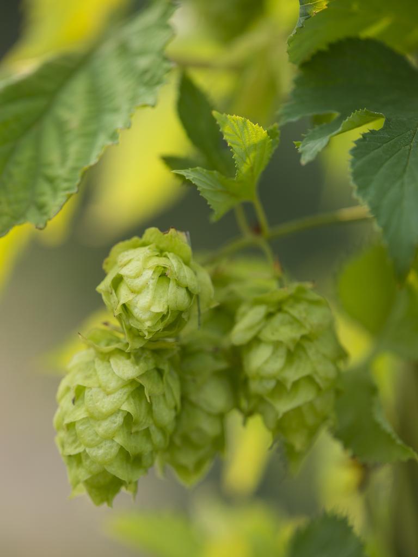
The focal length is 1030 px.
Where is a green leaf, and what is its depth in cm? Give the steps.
Location: (246, 163)
Edges: (213, 217), (258, 125)
Size in the image = sqrt((258 - 213)^2 + (217 - 125)^2) = 102 px
Actual size ≈ 2.4 cm
Distance = focal length * actual size / size in the image = 1030 * 2.4 / 102 = 24.2 cm
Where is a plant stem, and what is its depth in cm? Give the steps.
Location: (295, 228)
Edges: (206, 260), (366, 208)
Size in the image = sqrt((366 - 206)^2 + (260 - 208)^2) = 168 px
Actual size ≈ 4.6 cm
Distance = focal length * actual size / size in the image = 1030 * 4.6 / 168 = 28.2 cm
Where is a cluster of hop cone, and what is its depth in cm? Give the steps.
Location: (190, 366)
Edges: (56, 431), (324, 301)
Size in the image = sqrt((324 - 56)^2 + (431 - 301)^2) = 298 px
Actual size ≈ 7.0 cm
Distance = focal length * actual size / size in the image = 1030 * 7.0 / 298 = 24.2 cm
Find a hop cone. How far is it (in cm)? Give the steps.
Location: (114, 416)
Edges: (92, 500), (131, 353)
Size in the image = sqrt((131 - 92)^2 + (500 - 353)^2) = 152 px
Actual size ≈ 3.4 cm
Distance = focal length * actual size / size in the image = 1030 * 3.4 / 152 = 23.0 cm
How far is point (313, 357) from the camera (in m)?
0.244
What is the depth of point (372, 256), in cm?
31.7
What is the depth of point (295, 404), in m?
0.242
